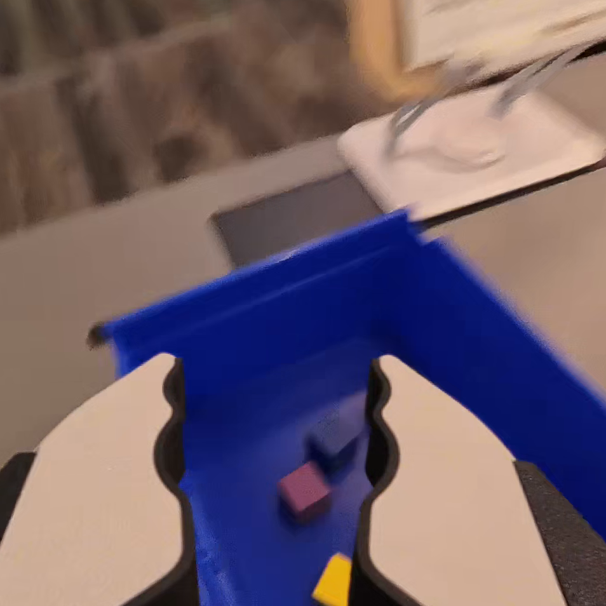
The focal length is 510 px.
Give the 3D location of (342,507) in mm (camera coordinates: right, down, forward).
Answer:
(25, 135, 315)

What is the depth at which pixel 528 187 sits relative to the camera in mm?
536

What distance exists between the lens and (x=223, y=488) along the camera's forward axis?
0.328 meters

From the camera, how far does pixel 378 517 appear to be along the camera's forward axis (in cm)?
7.6

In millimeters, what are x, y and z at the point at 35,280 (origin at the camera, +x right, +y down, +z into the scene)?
(-252, -16, 479)

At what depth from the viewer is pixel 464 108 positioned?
61.8 cm

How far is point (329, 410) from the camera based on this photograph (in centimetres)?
36.7

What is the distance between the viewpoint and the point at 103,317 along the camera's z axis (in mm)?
443

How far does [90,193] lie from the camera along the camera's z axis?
1851 millimetres

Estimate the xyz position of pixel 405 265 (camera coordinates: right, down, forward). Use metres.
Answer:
(0.070, -0.021, 0.371)

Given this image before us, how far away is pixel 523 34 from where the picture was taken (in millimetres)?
414

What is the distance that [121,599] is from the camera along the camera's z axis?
60mm
